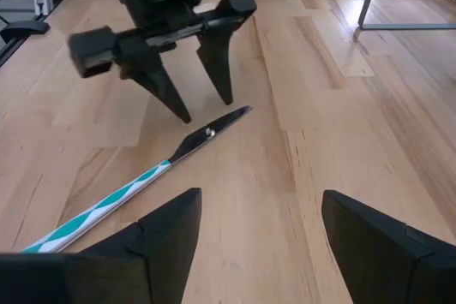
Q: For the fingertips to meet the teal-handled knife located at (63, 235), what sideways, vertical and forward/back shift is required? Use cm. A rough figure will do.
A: left 14 centimetres, then down 7 centimetres, then forward 7 centimetres
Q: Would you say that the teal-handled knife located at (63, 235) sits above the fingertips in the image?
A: no
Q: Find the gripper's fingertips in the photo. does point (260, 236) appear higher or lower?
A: lower
